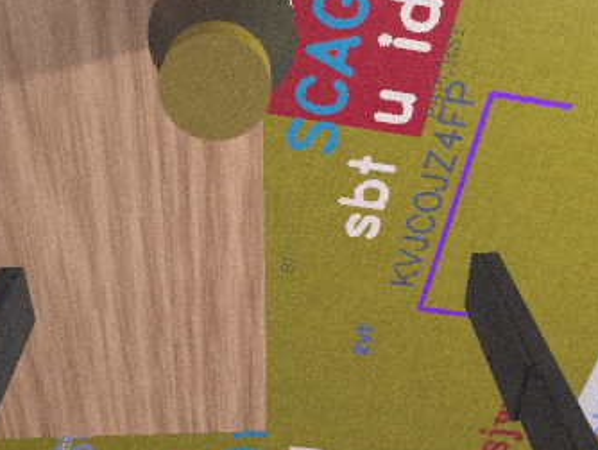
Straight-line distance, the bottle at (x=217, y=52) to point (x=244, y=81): 0.010m.
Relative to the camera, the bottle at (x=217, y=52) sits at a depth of 0.173m.
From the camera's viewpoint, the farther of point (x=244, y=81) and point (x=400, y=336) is point (x=400, y=336).
